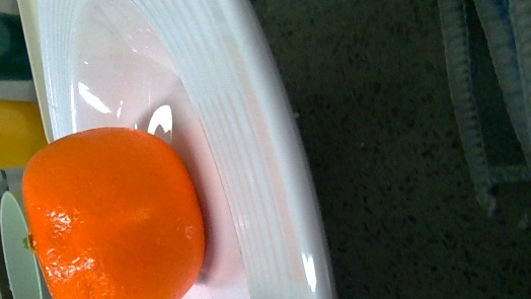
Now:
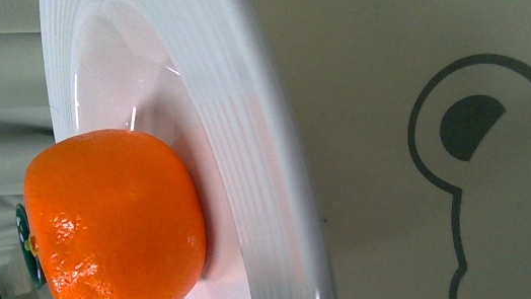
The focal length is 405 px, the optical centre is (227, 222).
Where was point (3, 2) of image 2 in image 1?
out of view
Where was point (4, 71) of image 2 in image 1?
out of view
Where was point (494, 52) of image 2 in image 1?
out of view
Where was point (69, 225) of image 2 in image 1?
moved
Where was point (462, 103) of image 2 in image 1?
out of view
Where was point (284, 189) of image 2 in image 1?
moved
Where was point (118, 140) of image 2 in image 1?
moved
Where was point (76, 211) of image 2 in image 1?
moved
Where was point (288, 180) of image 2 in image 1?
moved
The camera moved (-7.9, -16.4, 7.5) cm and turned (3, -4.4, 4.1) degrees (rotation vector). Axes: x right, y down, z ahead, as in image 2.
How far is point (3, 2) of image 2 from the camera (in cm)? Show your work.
Same point in image 1: out of view, so can't triangulate
Estimated depth ≈ 21.9 cm
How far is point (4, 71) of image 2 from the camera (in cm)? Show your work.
Same point in image 1: out of view, so can't triangulate
Estimated depth ≈ 28.5 cm
